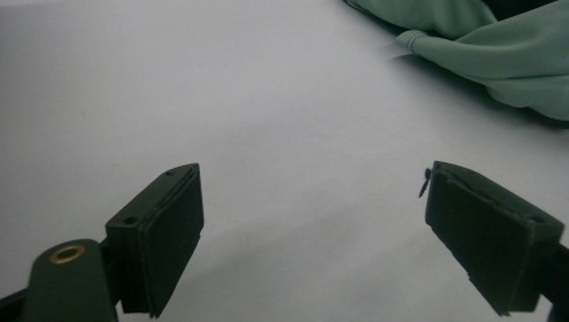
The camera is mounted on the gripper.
Q: How far away from the viewer does the spot at (x=12, y=220) sit, in inches?
A: 4.9
Q: What distance separates the spot at (x=326, y=223) from the camera, in inches?
A: 5.2
Q: How far from the spot at (x=256, y=44) is the spot at (x=97, y=157), in inches?
A: 5.0
Q: Check if the spot at (x=256, y=218) is closer to camera than the spot at (x=93, y=129). Yes or no?
A: yes
Q: From the camera's point of view, is the spot at (x=256, y=44) or the spot at (x=97, y=157) farther away?
A: spot at (x=256, y=44)
